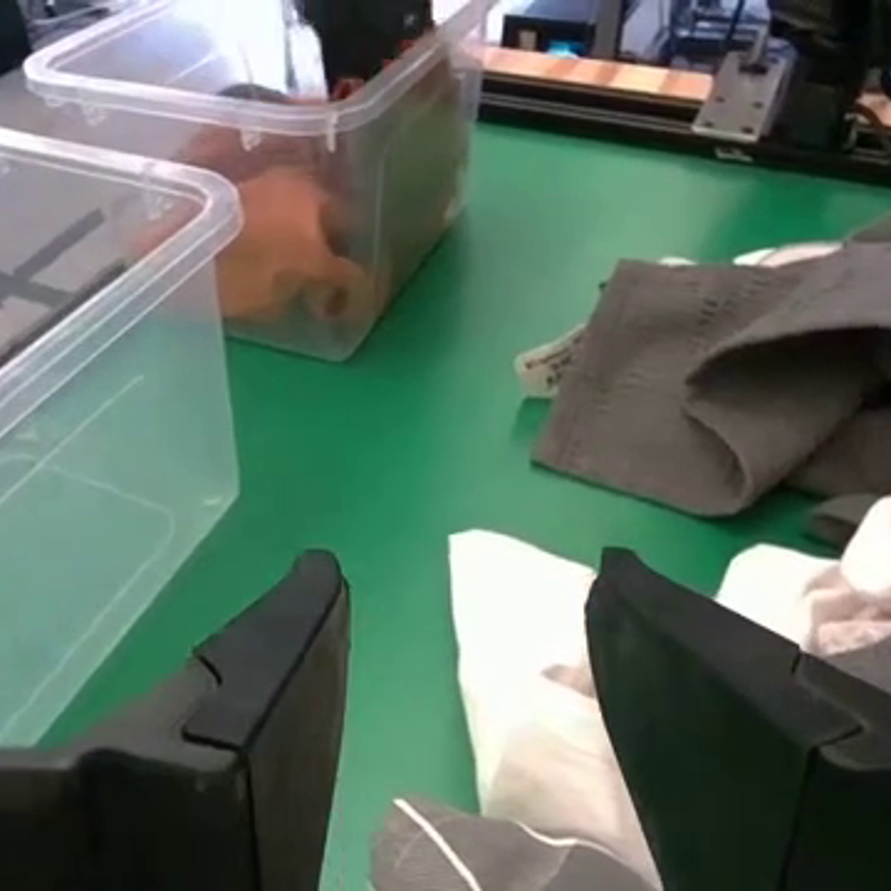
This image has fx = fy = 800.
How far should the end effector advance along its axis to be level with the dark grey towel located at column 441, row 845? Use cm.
6.4

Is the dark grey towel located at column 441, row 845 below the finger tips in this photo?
yes

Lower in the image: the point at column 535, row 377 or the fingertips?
the fingertips

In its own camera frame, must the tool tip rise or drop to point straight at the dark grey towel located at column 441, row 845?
down

